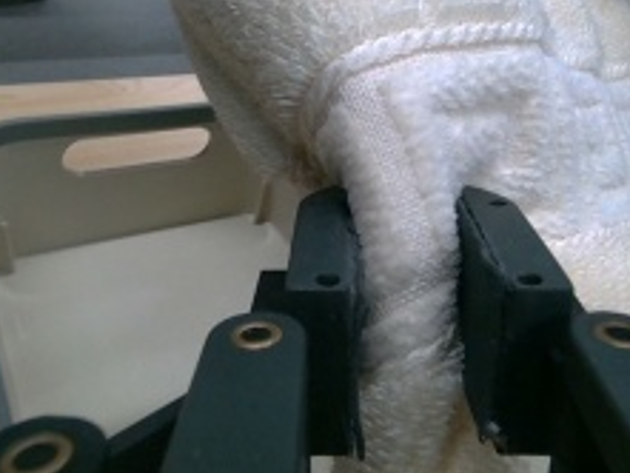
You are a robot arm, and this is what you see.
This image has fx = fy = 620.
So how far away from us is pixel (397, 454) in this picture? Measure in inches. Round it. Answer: about 4 in
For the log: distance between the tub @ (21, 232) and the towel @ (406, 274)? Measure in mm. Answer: about 305 mm
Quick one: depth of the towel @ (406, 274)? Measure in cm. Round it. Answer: about 9 cm
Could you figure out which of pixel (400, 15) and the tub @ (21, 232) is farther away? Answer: the tub @ (21, 232)
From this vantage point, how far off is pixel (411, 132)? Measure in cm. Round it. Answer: about 9 cm
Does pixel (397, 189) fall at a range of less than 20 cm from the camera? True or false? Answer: true
